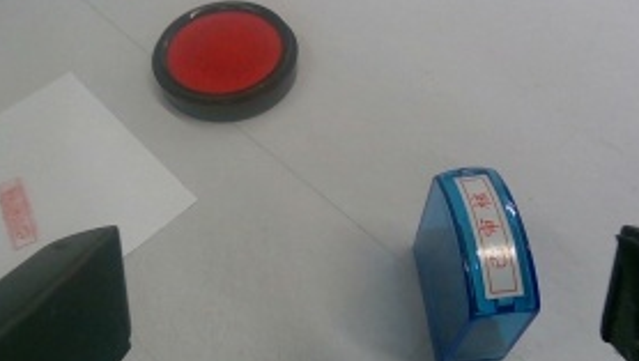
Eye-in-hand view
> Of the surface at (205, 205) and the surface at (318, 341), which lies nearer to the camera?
The surface at (318, 341)
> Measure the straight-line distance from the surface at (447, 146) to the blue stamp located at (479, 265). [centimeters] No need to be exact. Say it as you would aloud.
Ten centimetres
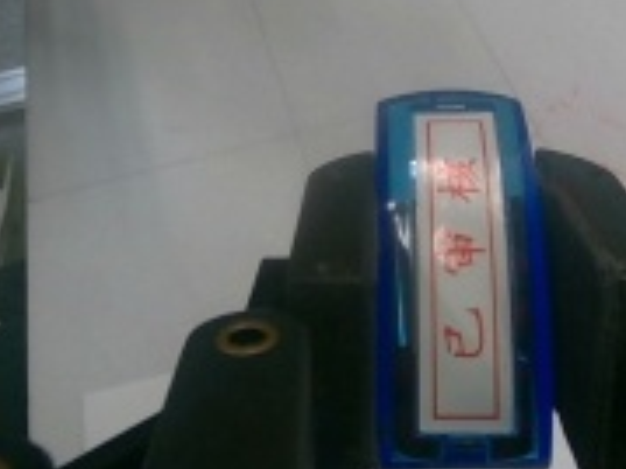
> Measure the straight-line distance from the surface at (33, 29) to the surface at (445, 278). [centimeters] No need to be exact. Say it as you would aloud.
Thirty-three centimetres
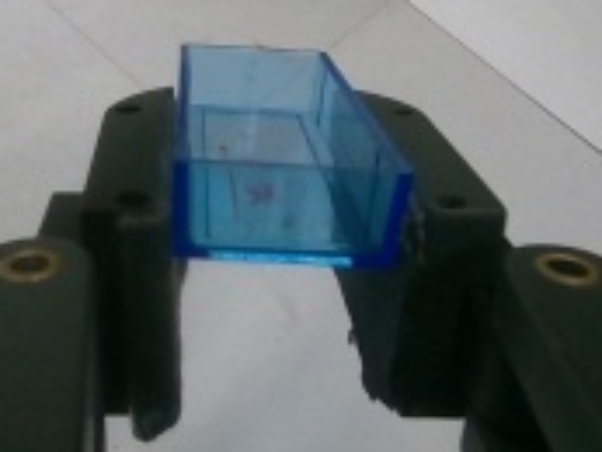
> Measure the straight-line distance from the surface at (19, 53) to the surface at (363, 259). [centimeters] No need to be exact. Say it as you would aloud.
Fifteen centimetres
